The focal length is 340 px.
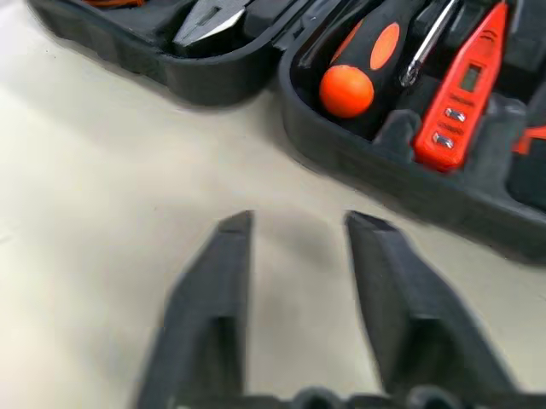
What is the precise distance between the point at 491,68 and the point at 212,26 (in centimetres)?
11.6

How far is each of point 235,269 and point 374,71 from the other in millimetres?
102

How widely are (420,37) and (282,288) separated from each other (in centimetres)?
12.6

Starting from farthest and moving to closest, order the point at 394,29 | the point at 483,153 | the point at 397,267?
the point at 394,29 → the point at 483,153 → the point at 397,267

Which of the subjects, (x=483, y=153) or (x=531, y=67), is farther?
(x=531, y=67)

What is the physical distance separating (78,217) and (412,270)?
0.117m

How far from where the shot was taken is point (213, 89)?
0.447 feet

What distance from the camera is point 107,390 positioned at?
9.9 cm

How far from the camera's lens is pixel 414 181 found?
107mm

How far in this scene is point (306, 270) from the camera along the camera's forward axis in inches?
4.34

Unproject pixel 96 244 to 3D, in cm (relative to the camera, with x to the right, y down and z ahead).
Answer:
(-6.3, 1.4, 12.1)

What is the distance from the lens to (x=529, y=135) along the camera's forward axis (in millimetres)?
122

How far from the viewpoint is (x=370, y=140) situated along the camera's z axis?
129 mm

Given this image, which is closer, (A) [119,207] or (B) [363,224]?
(B) [363,224]

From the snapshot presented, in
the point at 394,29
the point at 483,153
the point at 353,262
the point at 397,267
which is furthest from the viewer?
the point at 394,29

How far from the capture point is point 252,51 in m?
0.129

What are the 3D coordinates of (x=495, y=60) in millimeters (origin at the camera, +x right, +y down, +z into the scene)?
(91, -60, 137)

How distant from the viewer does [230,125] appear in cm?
14.2

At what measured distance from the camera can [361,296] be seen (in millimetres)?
83

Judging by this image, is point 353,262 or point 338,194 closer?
point 353,262

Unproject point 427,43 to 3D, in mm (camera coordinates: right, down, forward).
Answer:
(67, -70, 144)

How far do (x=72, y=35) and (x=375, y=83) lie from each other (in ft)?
0.445
